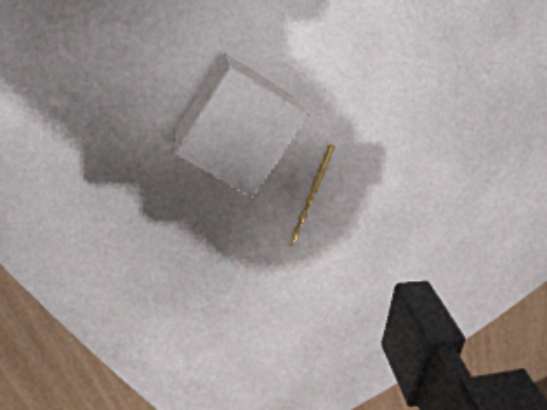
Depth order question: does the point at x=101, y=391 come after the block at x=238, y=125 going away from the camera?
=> Yes
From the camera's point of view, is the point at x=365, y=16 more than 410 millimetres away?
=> No
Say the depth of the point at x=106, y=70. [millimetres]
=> 208
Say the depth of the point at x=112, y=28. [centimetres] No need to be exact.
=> 20
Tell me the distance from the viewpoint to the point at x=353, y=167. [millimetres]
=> 242
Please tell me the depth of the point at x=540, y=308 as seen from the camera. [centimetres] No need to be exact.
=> 30
